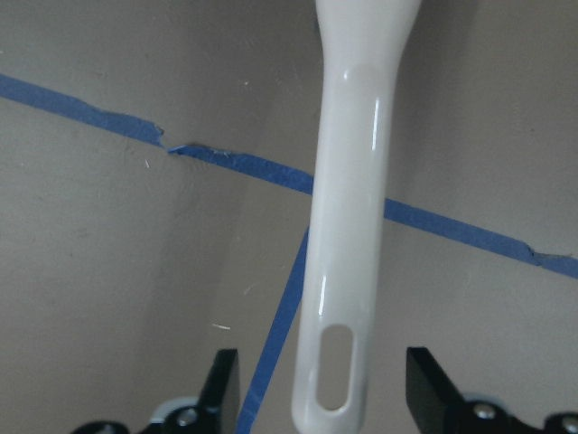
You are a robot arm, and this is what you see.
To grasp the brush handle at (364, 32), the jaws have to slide right.
